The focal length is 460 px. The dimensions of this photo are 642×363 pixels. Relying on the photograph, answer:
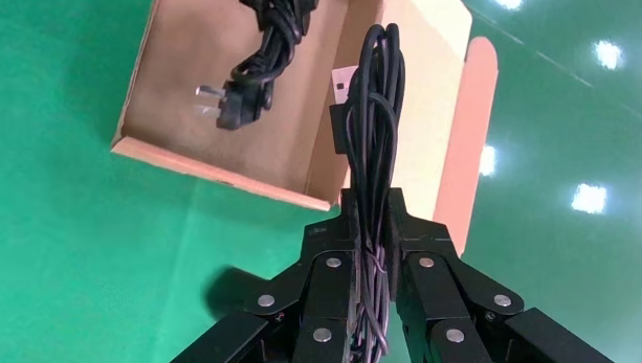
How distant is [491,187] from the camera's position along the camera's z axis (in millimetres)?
563

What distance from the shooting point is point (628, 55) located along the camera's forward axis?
2.427 ft

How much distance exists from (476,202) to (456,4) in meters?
0.231

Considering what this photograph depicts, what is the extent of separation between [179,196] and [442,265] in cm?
30.7

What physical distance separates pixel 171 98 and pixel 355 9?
0.667 ft

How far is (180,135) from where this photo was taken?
384mm

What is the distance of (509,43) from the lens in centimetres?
59.1

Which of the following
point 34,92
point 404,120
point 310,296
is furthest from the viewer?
point 404,120

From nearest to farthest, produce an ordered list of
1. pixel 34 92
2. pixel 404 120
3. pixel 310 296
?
pixel 310 296
pixel 34 92
pixel 404 120

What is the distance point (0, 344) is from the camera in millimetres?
318

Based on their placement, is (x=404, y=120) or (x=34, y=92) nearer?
(x=34, y=92)

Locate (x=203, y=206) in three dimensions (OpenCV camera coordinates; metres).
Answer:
(-0.098, 0.022, 0.390)

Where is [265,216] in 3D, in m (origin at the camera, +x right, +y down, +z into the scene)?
(-0.050, 0.032, 0.417)

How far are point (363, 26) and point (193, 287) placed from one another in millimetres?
286

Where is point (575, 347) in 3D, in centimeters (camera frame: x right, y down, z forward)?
(4.9, 3.2, 8.4)

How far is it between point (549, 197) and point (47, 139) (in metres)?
0.590

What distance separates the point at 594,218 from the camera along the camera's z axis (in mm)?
673

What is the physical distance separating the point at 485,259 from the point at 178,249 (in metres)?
0.368

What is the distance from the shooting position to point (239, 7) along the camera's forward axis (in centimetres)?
41.3

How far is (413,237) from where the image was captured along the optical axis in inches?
4.91

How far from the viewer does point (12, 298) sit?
323mm

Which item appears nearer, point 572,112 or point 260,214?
point 260,214

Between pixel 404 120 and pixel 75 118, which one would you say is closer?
pixel 75 118
